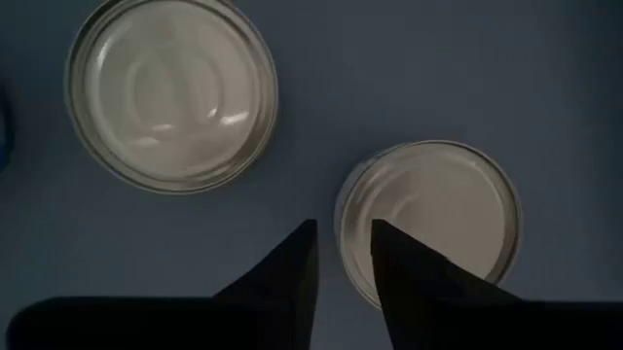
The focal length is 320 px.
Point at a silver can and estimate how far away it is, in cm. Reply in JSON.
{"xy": [171, 95], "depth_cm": 13.4}
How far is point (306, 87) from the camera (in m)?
0.16
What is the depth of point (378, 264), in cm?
9.3
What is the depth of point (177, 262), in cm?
17.1
